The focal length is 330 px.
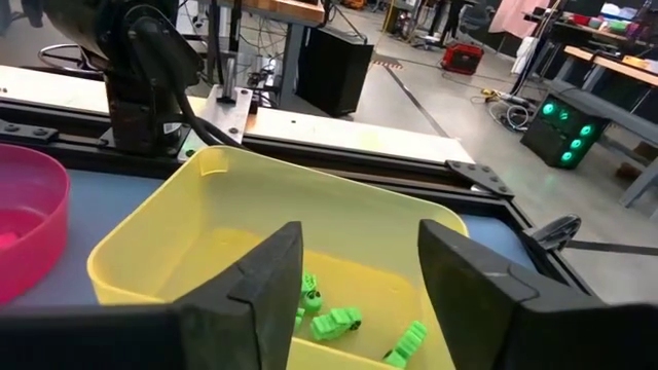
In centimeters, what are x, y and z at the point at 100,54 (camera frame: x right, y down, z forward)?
(-16.1, -9.2, 23.3)

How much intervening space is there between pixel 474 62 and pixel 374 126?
5.099 metres

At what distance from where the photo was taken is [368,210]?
0.243 m

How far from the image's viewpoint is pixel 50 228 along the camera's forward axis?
0.182 metres

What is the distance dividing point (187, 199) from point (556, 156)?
329.4 centimetres

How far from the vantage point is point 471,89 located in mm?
4378

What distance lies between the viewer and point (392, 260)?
0.262 metres

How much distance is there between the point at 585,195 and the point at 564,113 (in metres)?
0.860

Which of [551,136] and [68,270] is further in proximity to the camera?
[551,136]

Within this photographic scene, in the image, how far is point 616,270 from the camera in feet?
5.734

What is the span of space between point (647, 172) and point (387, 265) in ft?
10.368

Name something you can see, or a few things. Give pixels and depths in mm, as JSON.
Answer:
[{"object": "yellow bin", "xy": [154, 242], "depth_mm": 193}]

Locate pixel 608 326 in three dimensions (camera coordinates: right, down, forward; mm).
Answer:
(35, 18, 41)

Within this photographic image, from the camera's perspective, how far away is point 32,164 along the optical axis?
0.738 feet

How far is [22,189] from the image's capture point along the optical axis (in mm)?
232

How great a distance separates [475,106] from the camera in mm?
3783

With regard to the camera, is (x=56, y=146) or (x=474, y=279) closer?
(x=474, y=279)

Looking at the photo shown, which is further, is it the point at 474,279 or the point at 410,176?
the point at 410,176
